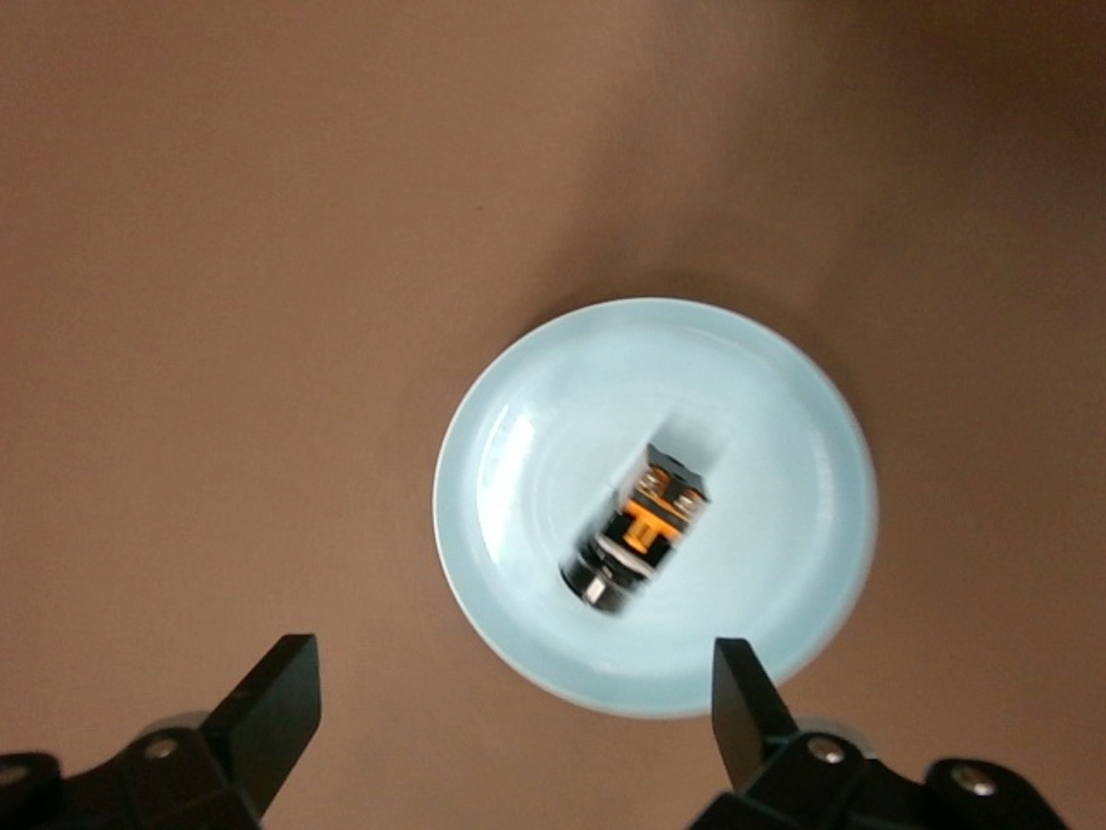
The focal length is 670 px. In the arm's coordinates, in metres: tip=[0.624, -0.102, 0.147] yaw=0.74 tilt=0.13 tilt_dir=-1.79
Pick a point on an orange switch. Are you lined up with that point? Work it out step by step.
Orange switch: at (635, 528)
Spot straight below the gripper: (568, 511)
Gap right in the picture ≈ 0.029 m
Gap up in the picture ≈ 0.003 m
Picture right, in the arm's axes = (cos(yaw), sin(yaw)) = (cos(0.74), sin(0.74)) = (0.738, 0.674)
Picture up, in the arm's axes = (-sin(yaw), cos(yaw)) = (-0.674, 0.738)
Move = gap right × picture right + gap up × picture up = 0.029 × (0.738, 0.674) + 0.003 × (-0.674, 0.738) = (0.019, 0.022) m
Goal = tip + move = (0.624, -0.102) + (0.019, 0.022) = (0.643, -0.080) m
Length of the move = √(0.019² + 0.022²) = 0.029 m
Lined up (within 0.02 m)? 0.029 ≥ 0.02, so no
